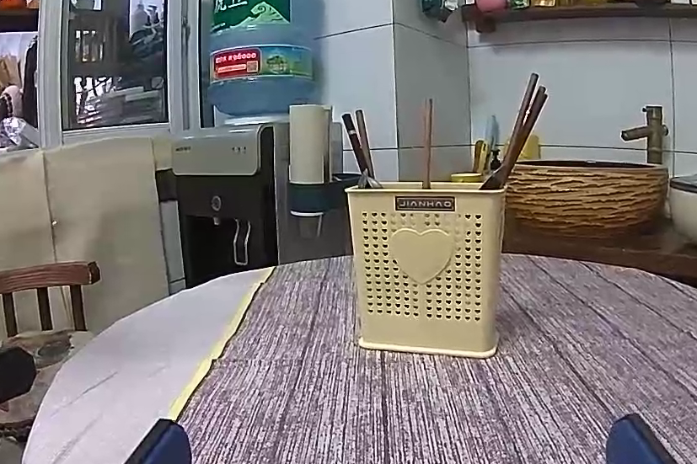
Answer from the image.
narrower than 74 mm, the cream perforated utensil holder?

No.

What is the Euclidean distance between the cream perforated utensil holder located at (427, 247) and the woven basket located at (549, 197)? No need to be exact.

613 mm.

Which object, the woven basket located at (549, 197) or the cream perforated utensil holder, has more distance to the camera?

The woven basket.

